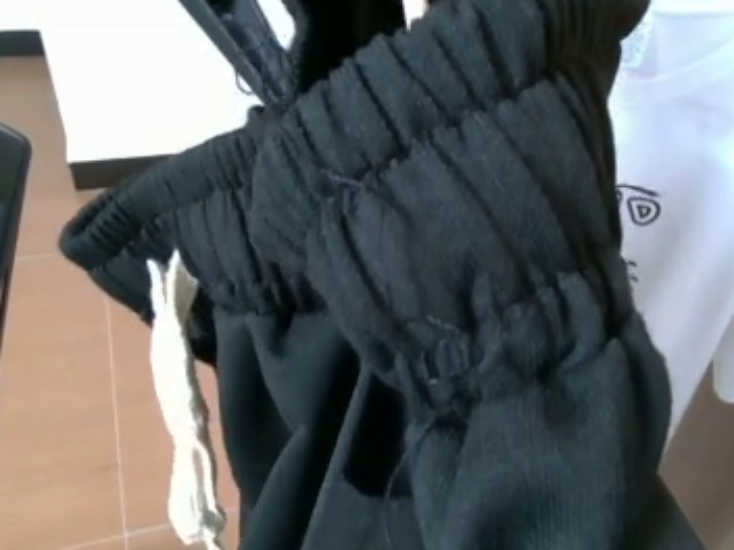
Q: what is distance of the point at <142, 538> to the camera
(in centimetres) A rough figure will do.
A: 121cm
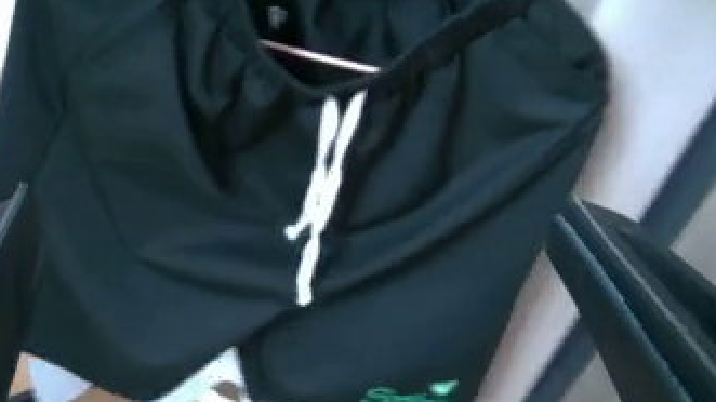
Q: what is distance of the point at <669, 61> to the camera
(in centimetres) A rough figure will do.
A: 59cm
